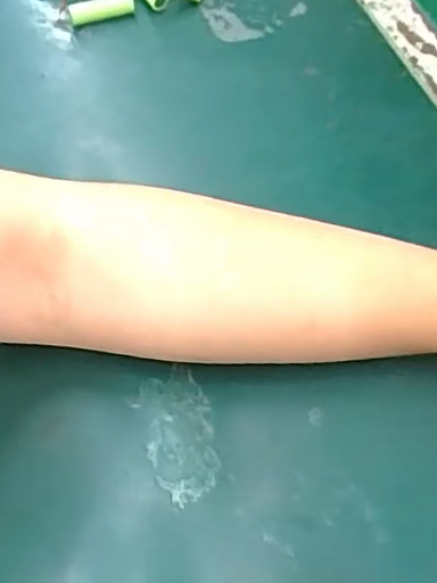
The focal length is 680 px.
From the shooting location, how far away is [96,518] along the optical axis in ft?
1.016

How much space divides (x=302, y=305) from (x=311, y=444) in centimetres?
6.9

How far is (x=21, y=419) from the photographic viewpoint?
1.131 feet

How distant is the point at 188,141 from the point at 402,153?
149 mm

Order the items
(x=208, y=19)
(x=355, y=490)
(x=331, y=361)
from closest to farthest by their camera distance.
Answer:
(x=355, y=490), (x=331, y=361), (x=208, y=19)

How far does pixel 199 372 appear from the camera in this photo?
353mm

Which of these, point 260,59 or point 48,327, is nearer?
point 48,327

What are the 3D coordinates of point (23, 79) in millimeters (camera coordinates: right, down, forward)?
(-140, -152, 505)

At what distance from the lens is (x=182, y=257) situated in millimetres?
329

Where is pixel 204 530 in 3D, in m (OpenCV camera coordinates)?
(-0.006, 0.109, 0.309)

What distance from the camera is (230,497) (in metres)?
0.318

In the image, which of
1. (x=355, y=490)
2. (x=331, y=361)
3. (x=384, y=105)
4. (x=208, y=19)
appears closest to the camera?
(x=355, y=490)

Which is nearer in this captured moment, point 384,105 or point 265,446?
point 265,446

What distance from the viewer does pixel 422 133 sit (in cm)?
46.7

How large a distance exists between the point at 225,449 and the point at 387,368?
9.5 cm

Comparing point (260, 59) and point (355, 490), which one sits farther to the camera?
point (260, 59)

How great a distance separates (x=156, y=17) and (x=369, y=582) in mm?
445

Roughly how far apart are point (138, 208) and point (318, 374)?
0.409 feet

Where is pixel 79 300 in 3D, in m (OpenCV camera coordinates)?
(-0.065, 0.004, 0.322)

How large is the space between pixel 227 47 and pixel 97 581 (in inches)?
15.59

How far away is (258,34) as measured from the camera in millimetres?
539

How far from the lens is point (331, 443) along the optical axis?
13.10 inches

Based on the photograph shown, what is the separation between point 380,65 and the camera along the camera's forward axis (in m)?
0.516
